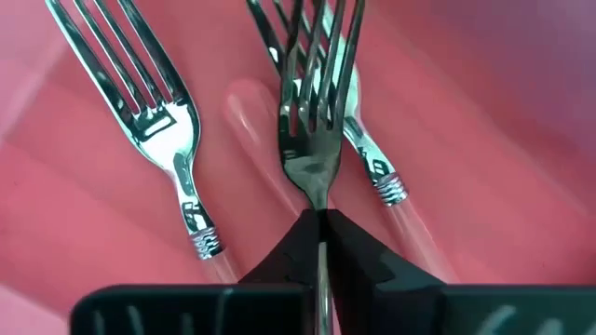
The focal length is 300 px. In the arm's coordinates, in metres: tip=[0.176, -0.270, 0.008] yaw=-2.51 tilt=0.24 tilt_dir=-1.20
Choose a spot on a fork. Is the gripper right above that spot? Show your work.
Fork: pixel (317, 140)
Spot straight below the gripper: (323, 214)
Gap right in the image ≈ -0.004 m
Gap up in the image ≈ 0.029 m
Image right, in the arm's axes = (cos(yaw), sin(yaw)) = (cos(-2.51), sin(-2.51)) = (-0.807, -0.590)
Image up, in the arm's axes = (-sin(yaw), cos(yaw)) = (0.590, -0.807)
Move = gap right × image right + gap up × image up = -0.004 × (-0.807, -0.590) + 0.029 × (0.590, -0.807) = (0.020, -0.021) m
New position = tip + move = (0.176, -0.270) + (0.020, -0.021) = (0.196, -0.291) m
Length of the move = √(0.020² + (-0.021)²) = 0.029 m
Lined up (within 0.02 m)? 0.029 ≥ 0.02, so no
